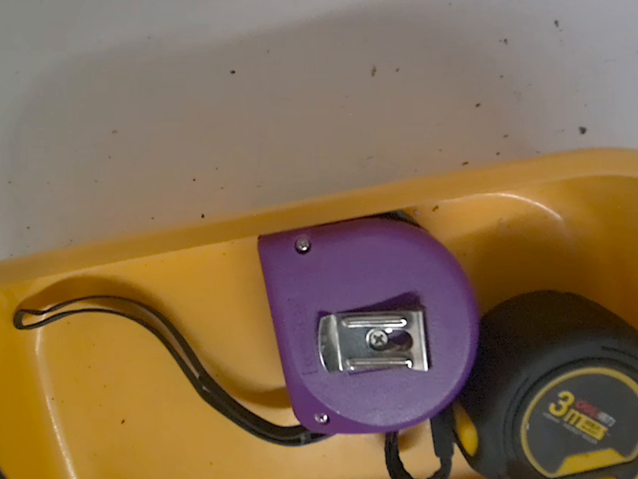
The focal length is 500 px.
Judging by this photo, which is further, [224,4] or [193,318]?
[193,318]

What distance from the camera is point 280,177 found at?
7.31 inches

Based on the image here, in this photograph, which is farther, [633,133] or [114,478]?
[114,478]

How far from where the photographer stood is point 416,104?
182 mm

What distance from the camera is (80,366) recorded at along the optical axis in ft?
0.644

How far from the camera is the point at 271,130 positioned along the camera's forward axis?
182 mm

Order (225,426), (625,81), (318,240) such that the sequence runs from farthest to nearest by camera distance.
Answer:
(225,426) > (625,81) > (318,240)

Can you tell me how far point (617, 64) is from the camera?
0.598ft

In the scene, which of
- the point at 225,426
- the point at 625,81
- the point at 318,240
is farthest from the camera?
the point at 225,426

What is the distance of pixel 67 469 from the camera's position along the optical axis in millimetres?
205

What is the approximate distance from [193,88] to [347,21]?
0.195 feet

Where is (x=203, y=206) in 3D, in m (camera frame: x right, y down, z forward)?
(-0.045, -0.012, 0.187)

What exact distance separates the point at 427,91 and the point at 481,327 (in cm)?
7.9

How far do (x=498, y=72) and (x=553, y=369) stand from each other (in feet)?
0.303

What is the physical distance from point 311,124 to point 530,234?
3.39 inches

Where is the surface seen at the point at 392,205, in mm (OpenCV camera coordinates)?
(16, -8, 123)

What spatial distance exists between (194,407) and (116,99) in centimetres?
11.9

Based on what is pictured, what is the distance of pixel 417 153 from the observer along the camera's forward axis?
186mm

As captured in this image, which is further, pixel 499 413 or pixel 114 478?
pixel 114 478

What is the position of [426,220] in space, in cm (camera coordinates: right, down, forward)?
(3.7, -0.7, 19.0)

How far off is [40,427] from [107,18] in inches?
6.09

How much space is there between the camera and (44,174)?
0.181 metres

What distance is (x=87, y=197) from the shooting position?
0.184 metres
